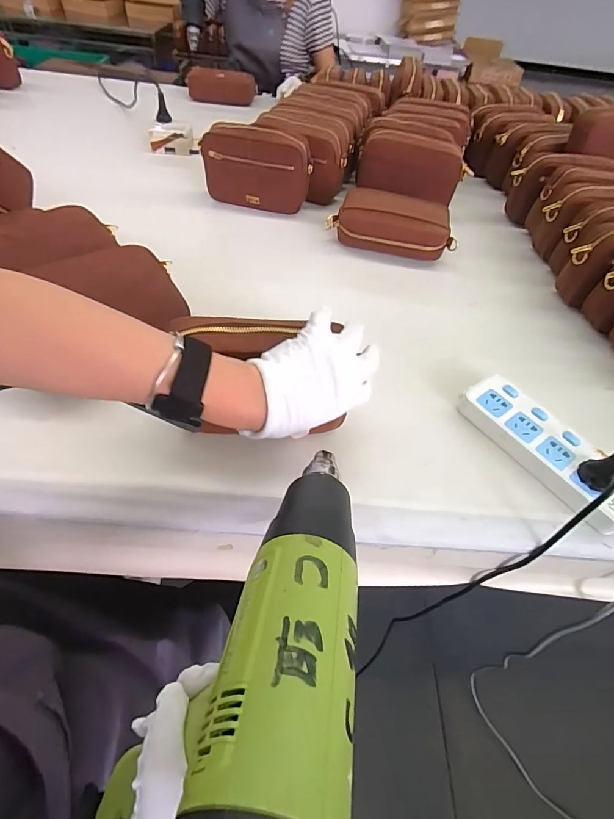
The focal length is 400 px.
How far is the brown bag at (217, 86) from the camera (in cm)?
118.9
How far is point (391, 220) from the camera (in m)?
0.671
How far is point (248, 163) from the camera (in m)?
0.721
